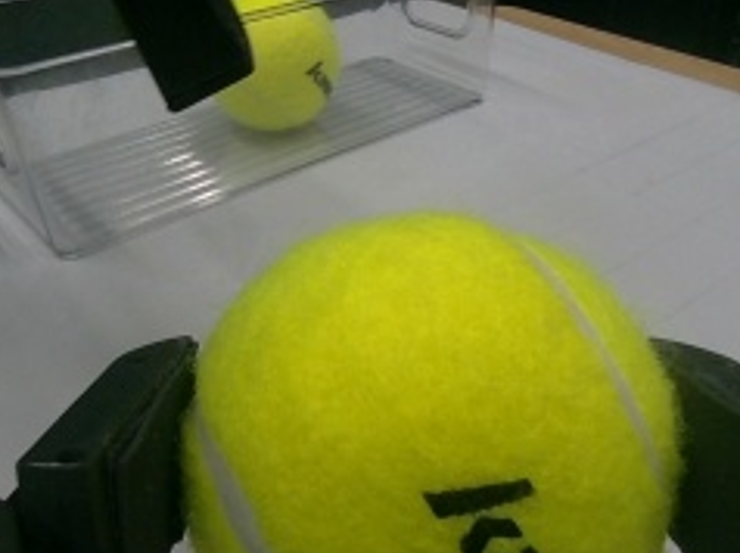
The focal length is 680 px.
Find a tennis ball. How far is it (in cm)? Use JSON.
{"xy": [430, 452], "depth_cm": 5.7}
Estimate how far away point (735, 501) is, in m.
0.075
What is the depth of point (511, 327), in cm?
6.0
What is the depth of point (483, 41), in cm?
35.4
